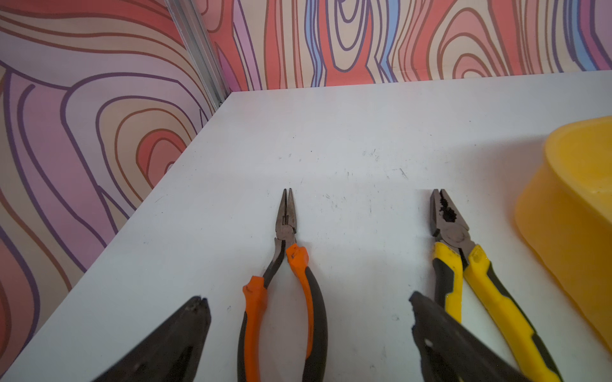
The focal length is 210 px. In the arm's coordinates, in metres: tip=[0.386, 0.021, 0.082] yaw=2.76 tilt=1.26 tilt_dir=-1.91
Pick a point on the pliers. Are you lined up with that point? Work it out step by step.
Pliers: pixel (256, 289)
Going straight down, the gripper lands at: (318, 337)
Gap right in the picture ≈ -0.046 m
Gap up in the picture ≈ 0.030 m
Picture right, in the arm's axes = (cos(yaw), sin(yaw)) = (cos(2.76), sin(2.76)) = (-0.928, 0.372)
Picture up, in the arm's axes = (-sin(yaw), cos(yaw)) = (-0.372, -0.928)
Move = gap right × picture right + gap up × picture up = -0.046 × (-0.928, 0.372) + 0.030 × (-0.372, -0.928) = (0.032, -0.045) m
Goal = tip + move = (0.386, 0.021) + (0.032, -0.045) = (0.418, -0.024) m
Distance to move = √(0.032² + (-0.045)²) = 0.055 m
Lined up (within 0.02 m)? 0.055 ≥ 0.02, so no
